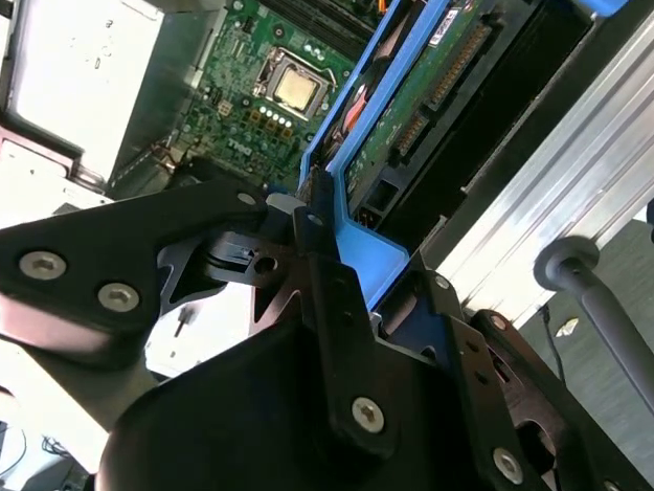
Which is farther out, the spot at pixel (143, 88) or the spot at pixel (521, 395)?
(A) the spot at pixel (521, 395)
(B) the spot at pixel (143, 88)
B

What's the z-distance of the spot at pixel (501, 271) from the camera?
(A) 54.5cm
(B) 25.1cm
A

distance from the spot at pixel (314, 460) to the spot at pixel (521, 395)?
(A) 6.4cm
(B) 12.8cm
A

